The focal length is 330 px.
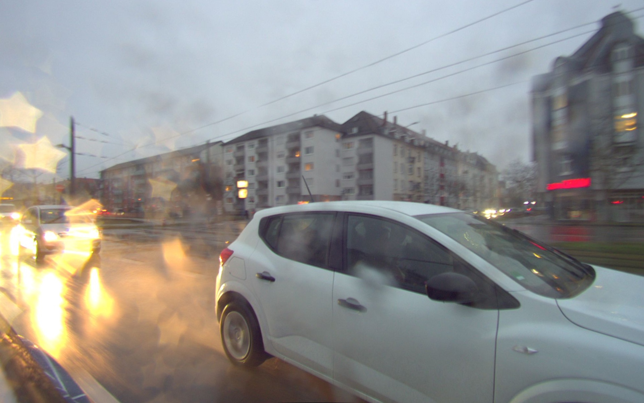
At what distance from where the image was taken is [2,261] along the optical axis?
32.4 feet

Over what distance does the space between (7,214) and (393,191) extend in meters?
52.8

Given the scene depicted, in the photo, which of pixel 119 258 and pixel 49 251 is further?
pixel 49 251

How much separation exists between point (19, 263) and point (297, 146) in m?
49.9

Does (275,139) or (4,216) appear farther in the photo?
(275,139)

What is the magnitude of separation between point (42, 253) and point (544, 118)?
4373 centimetres

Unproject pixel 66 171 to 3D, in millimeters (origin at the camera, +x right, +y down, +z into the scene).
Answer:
(-20637, -2355, 27608)

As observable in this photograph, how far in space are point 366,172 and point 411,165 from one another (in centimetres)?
1316

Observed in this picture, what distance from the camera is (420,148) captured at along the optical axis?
235ft

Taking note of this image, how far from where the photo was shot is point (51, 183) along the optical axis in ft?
88.8

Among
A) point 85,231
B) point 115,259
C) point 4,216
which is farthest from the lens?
point 4,216

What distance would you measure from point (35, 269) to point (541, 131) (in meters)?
43.6

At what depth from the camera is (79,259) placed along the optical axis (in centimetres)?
1104

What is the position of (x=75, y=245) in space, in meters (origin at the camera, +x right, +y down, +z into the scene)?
(-8.05, 1.45, 11.14)

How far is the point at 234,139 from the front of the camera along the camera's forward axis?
7363cm

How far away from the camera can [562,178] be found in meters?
34.5

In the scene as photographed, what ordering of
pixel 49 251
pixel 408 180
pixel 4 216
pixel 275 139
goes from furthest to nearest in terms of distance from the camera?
pixel 408 180 → pixel 275 139 → pixel 4 216 → pixel 49 251

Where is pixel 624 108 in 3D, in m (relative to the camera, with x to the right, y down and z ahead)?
(27.99, -8.07, 30.45)

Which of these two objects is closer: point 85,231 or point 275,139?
point 85,231

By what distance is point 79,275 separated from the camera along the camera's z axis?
11015 mm

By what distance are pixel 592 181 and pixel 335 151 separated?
121 ft

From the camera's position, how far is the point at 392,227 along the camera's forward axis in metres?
2.81

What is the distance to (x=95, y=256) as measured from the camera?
433 inches
